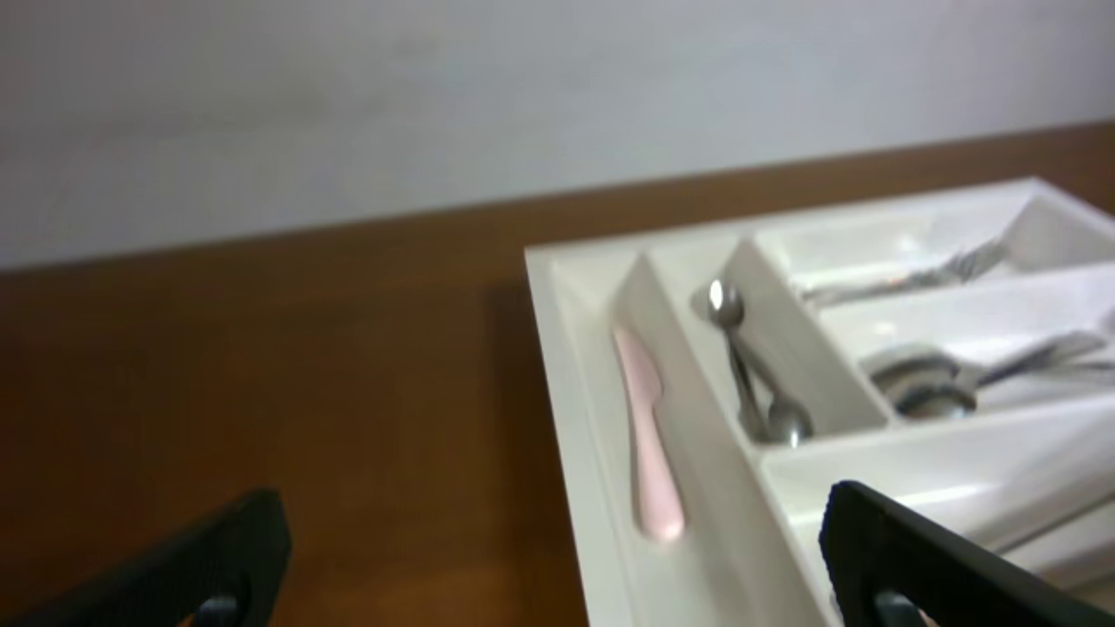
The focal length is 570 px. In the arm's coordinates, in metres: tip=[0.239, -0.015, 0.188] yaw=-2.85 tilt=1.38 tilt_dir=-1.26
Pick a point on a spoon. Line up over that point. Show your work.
Spoon: pixel (788, 429)
Spot straight below the gripper: below the picture
Gap right in the picture ≈ 0.126 m
Gap up in the picture ≈ 0.179 m
Picture right, in the arm's axes = (cos(yaw), sin(yaw)) = (cos(-2.85), sin(-2.85)) = (-0.958, -0.287)
Picture up, in the arm's axes = (-sin(yaw), cos(yaw)) = (0.287, -0.958)
Move = gap right × picture right + gap up × picture up = 0.126 × (-0.958, -0.287) + 0.179 × (0.287, -0.958) = (-0.069, -0.208) m
New position = tip + move = (0.239, -0.015) + (-0.069, -0.208) = (0.170, -0.223) m
Length of the move = √((-0.069)² + (-0.208)²) = 0.219 m
Lined up before moving (within 0.02 m)? 0.219 ≥ 0.02, so no
